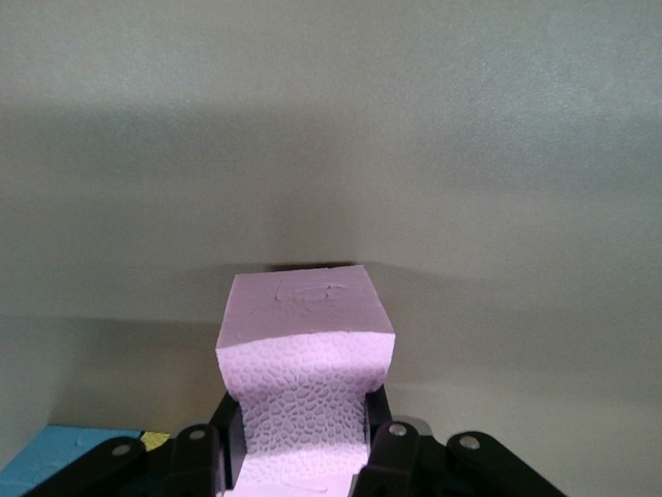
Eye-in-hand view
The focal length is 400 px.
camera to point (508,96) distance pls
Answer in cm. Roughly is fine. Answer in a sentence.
It's about 17 cm away.

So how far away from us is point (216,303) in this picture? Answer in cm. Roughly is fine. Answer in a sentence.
I'd say 21 cm.

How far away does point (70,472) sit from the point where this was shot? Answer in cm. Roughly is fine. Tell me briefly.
About 10 cm from the camera.

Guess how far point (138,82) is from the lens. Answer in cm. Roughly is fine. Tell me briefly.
18 cm.

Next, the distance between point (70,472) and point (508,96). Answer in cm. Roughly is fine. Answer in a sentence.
They're about 20 cm apart.

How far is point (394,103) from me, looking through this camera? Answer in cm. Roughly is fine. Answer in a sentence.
It's 18 cm away.

